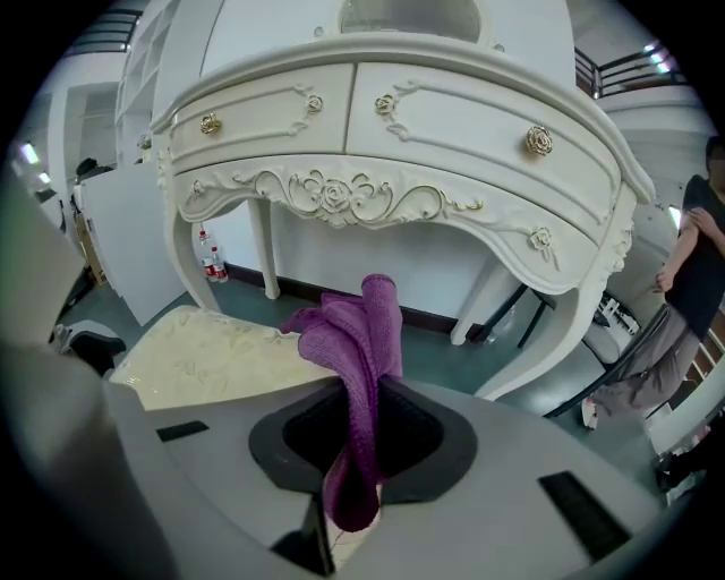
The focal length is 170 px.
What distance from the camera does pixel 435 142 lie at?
0.139m

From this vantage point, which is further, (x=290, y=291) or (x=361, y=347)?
(x=290, y=291)

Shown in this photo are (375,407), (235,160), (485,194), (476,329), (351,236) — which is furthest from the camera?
(476,329)

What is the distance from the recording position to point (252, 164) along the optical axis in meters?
0.182

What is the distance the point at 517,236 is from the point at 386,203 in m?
0.160

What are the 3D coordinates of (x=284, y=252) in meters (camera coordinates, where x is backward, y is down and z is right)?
(-0.767, -0.190, -0.388)

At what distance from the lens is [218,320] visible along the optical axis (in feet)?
0.573

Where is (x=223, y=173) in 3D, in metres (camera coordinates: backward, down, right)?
(-0.185, -0.180, -0.217)

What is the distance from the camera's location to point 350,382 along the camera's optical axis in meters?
0.092

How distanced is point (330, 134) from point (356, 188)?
0.076 m

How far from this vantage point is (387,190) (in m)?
0.178

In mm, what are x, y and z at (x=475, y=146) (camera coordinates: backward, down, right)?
(-128, -152, 115)

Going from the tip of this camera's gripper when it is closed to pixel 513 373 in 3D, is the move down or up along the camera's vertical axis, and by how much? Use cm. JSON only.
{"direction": "down", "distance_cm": 14.1}

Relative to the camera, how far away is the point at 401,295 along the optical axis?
2.512 feet

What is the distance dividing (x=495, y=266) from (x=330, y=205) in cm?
59.4

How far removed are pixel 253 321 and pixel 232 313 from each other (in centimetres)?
14.3

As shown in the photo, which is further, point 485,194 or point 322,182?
point 322,182

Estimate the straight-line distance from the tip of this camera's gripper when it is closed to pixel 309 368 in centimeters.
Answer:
6.7

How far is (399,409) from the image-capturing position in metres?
0.078

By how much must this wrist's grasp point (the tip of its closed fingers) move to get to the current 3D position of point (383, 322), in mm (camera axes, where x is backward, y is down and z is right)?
(-5, -33, 19)

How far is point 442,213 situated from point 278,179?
0.214 metres

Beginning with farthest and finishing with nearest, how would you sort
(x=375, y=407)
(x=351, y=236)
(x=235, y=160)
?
(x=351, y=236) > (x=235, y=160) > (x=375, y=407)

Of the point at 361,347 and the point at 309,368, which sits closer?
the point at 361,347

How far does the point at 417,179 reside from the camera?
16.4cm

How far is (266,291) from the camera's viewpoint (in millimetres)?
814

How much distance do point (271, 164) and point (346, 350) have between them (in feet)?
0.819

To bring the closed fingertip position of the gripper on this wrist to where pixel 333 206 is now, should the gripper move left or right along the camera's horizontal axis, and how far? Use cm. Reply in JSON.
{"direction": "left", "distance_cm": 3.3}
